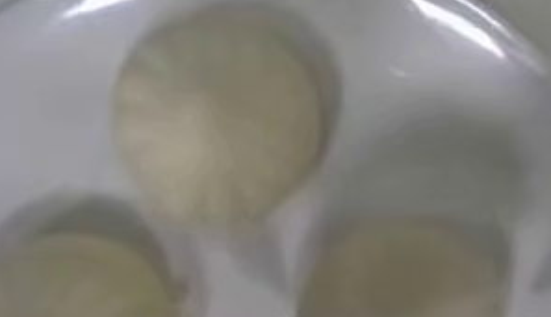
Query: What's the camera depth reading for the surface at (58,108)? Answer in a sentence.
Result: The distance between the lens and the surface at (58,108) is 257 millimeters.
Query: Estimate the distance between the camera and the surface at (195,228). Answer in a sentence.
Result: The surface at (195,228) has a depth from the camera of 255 millimeters.
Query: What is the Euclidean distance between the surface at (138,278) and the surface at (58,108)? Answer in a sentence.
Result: The actual distance between the surface at (138,278) and the surface at (58,108) is close to 75 millimeters.
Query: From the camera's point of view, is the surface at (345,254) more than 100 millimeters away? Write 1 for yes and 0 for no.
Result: 1
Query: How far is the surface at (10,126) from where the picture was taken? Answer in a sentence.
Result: Seen from the camera, the surface at (10,126) lies at a depth of 255 millimeters.
